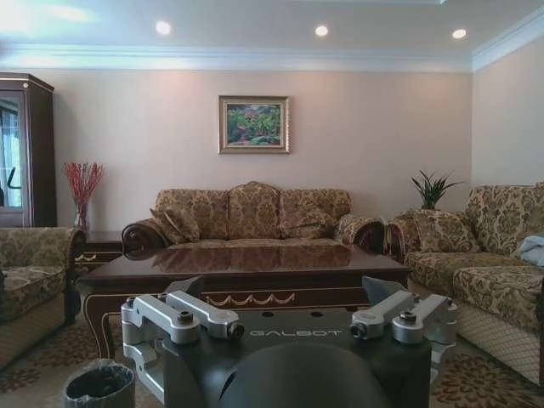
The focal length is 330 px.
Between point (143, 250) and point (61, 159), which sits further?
point (61, 159)

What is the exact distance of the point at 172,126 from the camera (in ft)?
12.07

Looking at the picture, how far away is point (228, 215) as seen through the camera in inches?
136.21

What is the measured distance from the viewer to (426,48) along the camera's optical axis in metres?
3.74

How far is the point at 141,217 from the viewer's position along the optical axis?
3642mm

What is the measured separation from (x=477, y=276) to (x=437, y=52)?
3071 mm

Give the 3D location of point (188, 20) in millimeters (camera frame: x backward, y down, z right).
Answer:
(-3086, -1733, -745)

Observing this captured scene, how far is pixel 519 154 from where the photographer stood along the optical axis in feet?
10.58

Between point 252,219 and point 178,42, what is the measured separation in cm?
204.2

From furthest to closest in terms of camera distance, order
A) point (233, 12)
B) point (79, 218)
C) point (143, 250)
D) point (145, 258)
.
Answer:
point (79, 218) → point (233, 12) → point (143, 250) → point (145, 258)

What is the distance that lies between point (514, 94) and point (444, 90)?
0.74 metres

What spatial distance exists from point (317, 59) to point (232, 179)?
167.3cm

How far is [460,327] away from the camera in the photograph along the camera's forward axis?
1.97 meters

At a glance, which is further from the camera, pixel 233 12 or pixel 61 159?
pixel 61 159

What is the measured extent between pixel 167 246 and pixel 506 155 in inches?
136.37

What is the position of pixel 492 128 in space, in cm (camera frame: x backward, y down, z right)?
(-357.4, -84.1, 242.9)

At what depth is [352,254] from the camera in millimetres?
2156

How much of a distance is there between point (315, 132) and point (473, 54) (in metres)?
2.05

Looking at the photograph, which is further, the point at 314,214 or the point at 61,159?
the point at 61,159

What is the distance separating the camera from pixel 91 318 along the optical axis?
162.8cm

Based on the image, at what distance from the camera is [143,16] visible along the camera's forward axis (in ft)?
9.79

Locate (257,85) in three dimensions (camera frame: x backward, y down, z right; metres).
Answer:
(-3.726, -1.355, -0.123)

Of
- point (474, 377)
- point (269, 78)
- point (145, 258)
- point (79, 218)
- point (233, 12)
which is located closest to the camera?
point (474, 377)
